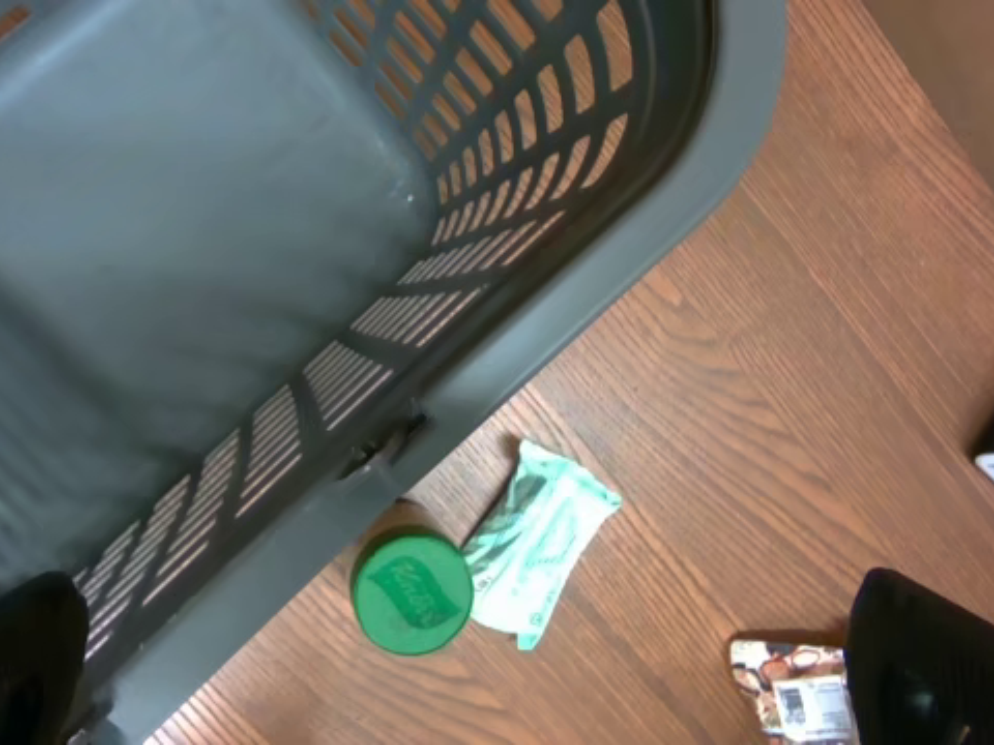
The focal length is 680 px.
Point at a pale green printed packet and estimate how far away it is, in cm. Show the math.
Location: (531, 539)
Edges: (480, 624), (577, 465)
Span in the image = √((577 − 480)² + (624 − 465)²) = 186 px
True span ≈ 12.2 cm
Depth = focal length × true span / span in the image = 680 × 12.2 / 186 = 44.6 cm
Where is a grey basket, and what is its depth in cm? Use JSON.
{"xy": [203, 236], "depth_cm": 40.8}
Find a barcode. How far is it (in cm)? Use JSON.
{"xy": [794, 702], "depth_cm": 47.4}
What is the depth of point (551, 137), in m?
0.271
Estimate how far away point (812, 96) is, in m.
0.490
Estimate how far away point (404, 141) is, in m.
0.411
